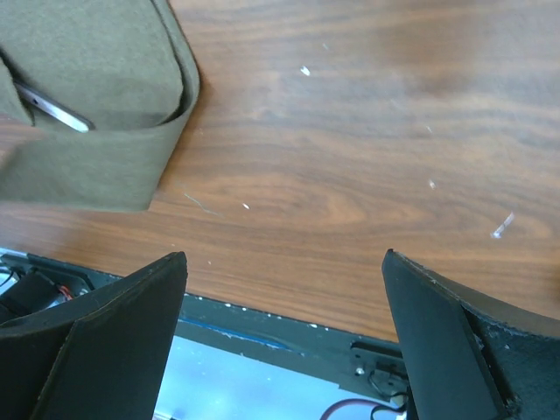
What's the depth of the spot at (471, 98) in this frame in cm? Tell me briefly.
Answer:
Approximately 20.9 cm.
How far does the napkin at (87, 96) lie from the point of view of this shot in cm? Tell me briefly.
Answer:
Its depth is about 31.2 cm.
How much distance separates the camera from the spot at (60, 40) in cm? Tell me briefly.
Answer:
28.5 cm, roughly.
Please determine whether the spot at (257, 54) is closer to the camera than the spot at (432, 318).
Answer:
no
